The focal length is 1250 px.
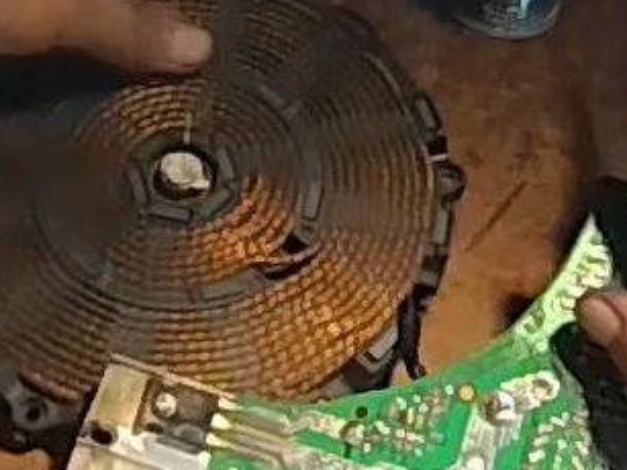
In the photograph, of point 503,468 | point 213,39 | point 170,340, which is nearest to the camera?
point 503,468

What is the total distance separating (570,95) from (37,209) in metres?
0.216

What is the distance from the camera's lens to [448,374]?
1.220 ft

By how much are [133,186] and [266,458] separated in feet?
0.363

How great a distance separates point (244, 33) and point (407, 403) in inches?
6.35

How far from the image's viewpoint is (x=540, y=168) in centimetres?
47.4

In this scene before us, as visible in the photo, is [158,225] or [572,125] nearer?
[158,225]

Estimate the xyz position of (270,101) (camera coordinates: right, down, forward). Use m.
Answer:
(-0.015, -0.048, 0.443)

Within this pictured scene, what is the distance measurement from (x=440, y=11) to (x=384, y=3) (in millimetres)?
23

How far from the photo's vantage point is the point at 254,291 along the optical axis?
410 millimetres

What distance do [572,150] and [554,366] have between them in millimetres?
134

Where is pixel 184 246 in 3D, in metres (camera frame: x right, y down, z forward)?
(-0.042, 0.004, 0.414)

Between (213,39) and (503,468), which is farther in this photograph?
(213,39)

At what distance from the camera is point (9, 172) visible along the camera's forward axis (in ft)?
1.382

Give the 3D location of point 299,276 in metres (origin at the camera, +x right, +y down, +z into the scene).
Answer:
(-0.005, 0.014, 0.413)

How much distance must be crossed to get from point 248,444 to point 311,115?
130 mm

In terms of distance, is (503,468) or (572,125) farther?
(572,125)

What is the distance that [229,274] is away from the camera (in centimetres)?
41.2

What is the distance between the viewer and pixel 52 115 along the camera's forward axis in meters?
0.433

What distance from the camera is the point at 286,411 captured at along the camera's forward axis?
36.5cm

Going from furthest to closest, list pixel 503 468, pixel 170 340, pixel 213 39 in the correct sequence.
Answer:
pixel 213 39 > pixel 170 340 > pixel 503 468

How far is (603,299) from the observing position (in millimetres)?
358

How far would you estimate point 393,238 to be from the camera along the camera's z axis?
420 millimetres
